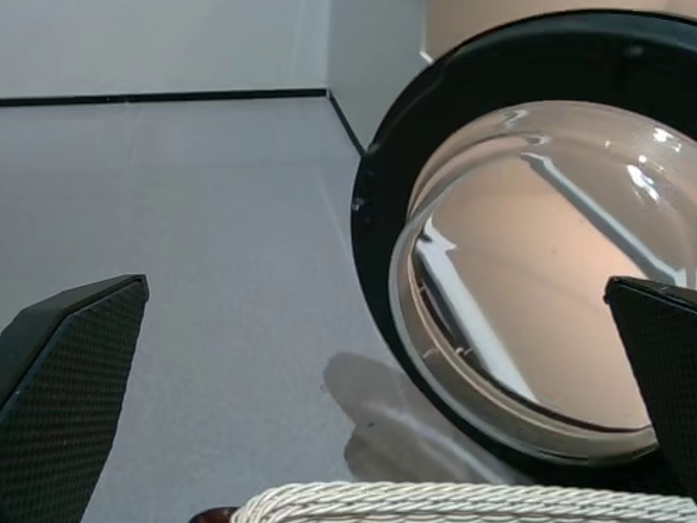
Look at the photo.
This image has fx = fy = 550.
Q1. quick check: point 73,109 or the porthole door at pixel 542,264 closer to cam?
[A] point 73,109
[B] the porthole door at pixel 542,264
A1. B

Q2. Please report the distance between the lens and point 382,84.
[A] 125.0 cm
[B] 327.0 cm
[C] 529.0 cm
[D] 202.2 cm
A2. A

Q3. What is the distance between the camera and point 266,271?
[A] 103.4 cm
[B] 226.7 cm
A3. A

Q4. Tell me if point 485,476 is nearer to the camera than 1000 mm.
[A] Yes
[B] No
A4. A

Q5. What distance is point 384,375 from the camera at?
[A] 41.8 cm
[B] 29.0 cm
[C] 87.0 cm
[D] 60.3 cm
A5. C

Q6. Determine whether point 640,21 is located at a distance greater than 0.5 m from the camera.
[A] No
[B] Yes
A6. A

